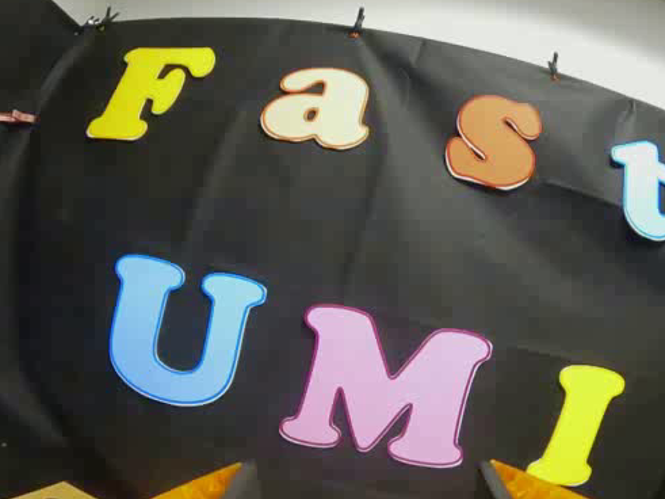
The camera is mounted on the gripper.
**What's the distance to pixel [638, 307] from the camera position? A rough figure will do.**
30 in

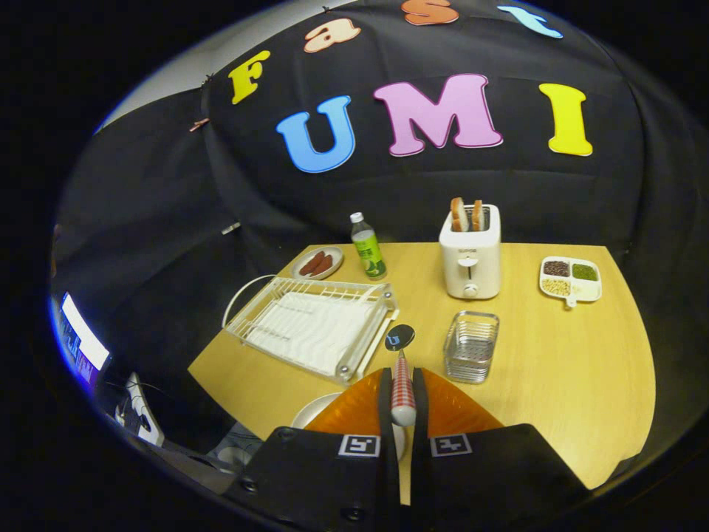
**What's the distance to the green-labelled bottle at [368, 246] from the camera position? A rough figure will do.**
24 in

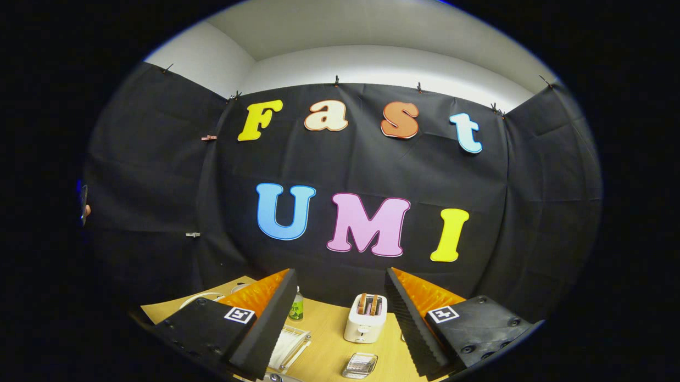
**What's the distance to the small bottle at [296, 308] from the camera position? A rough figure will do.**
20 in

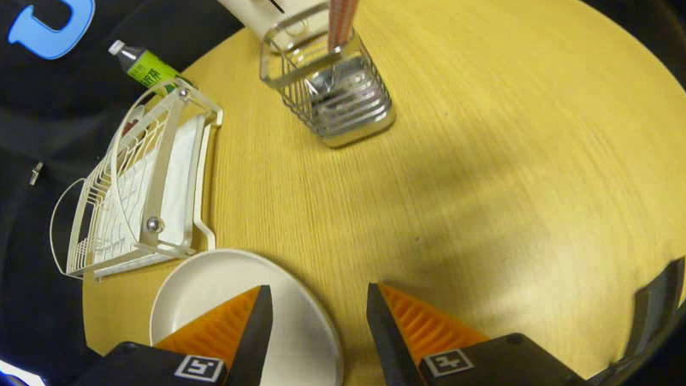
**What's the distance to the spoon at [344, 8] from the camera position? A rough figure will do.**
4 in

